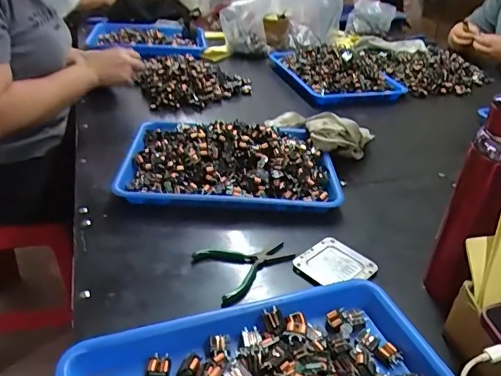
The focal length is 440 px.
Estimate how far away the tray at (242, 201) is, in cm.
70.9
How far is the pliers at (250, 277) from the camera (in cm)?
53.5
